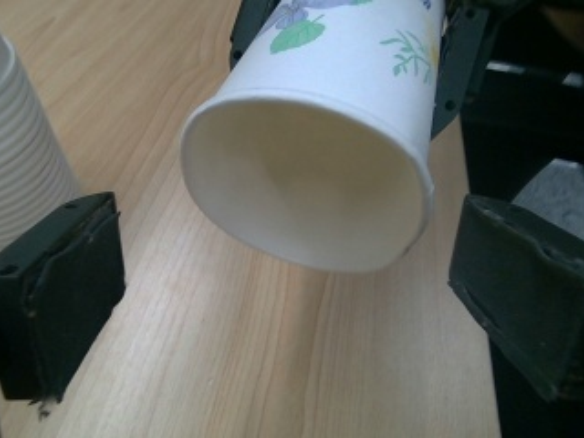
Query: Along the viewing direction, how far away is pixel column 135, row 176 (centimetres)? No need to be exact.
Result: around 26 centimetres
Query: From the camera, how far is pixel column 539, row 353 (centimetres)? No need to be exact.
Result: around 7 centimetres
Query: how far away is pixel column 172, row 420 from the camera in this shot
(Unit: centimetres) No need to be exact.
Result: around 17 centimetres
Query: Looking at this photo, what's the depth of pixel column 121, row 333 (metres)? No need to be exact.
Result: around 0.19 metres
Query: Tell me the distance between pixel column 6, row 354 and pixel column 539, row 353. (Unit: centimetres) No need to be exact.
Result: around 9 centimetres
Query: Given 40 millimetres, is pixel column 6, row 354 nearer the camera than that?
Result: no
